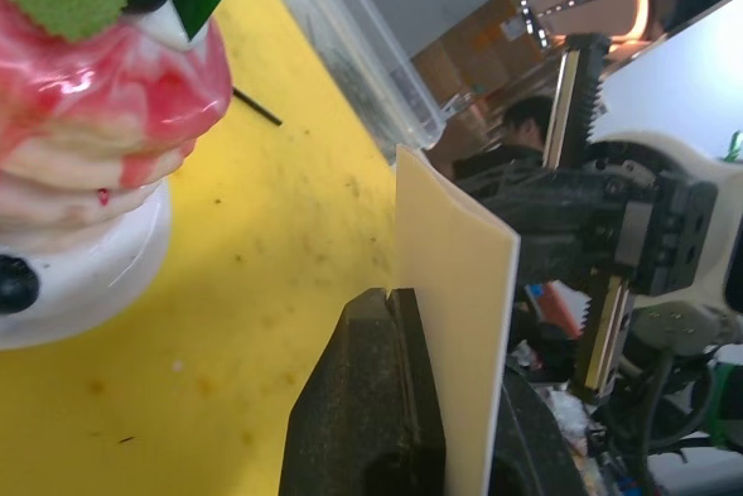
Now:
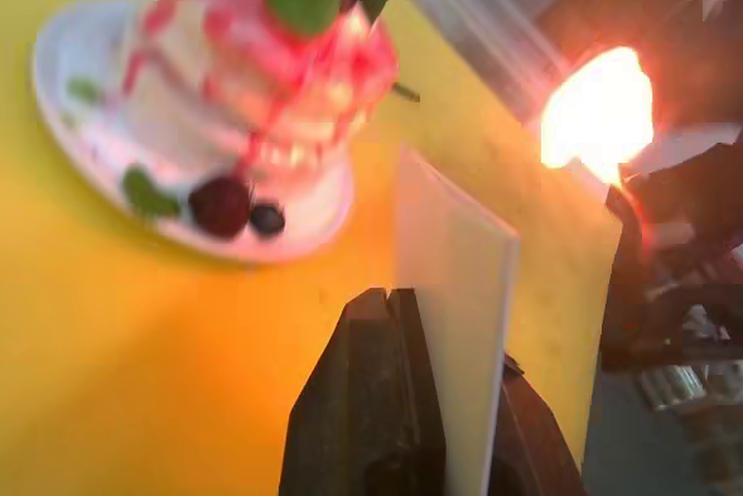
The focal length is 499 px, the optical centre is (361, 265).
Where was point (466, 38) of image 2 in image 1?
[343, 61]
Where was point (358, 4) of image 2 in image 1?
[169, 4]
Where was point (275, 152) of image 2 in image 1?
[20, 193]
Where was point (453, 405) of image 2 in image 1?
on the gripper
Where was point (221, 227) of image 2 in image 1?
out of view
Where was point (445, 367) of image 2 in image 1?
on the gripper
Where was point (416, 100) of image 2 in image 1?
[277, 124]
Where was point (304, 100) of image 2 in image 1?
[63, 130]
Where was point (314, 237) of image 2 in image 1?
[93, 308]
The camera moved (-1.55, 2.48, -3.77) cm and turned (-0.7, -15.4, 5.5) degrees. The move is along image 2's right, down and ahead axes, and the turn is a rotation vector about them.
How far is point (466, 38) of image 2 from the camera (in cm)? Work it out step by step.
Match in image 1: (343, 61)
Lens distortion: small
With the camera's turn undone = (343, 61) rotated by (0.7, 15.4, -5.5) degrees = (459, 45)
Shift in x = 459 - 466 = -7 px, too small to triangulate
Depth ≈ 45.5 cm
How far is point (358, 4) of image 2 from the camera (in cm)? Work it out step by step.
Match in image 1: (169, 4)
Lens distortion: small
With the camera's turn undone = (169, 4) rotated by (0.7, 15.4, -5.5) degrees = (288, 27)
Shift in x = 288 - 358 = -70 px
Pixels from centre = 288 - 361 = -73 px
Depth = (focal length · move right - pixels from centre · move ahead) / shift = (499 · (-1.55) - (-73) · (-3.77)) / (-70) = (-773.45 - 275.21) / (-70) = -1048.66 / (-70) = 15.0 cm
